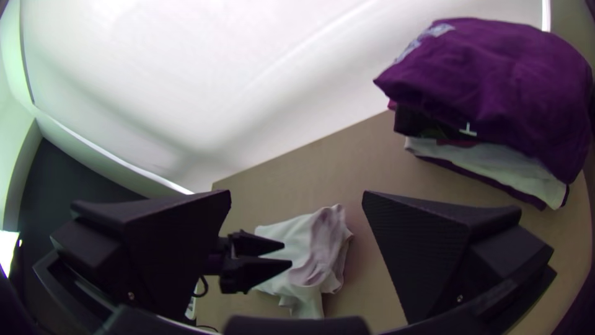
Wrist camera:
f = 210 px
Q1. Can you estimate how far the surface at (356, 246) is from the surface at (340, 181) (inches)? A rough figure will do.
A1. 6 inches

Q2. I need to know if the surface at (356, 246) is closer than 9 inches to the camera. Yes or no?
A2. no

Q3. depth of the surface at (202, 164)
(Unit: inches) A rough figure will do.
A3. 35 inches

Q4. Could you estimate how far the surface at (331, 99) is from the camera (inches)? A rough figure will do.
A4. 23 inches

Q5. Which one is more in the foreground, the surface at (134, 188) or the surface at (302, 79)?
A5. the surface at (302, 79)

